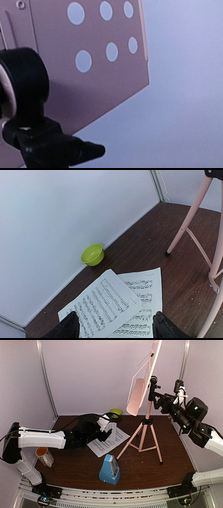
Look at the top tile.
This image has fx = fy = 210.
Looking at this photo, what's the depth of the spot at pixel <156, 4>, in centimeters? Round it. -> 52
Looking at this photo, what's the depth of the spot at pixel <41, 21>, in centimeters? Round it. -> 14
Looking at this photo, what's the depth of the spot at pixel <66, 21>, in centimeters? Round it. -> 16
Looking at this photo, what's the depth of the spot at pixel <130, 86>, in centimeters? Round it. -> 25
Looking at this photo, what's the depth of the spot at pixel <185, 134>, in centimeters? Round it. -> 58
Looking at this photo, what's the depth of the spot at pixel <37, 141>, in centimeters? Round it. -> 9
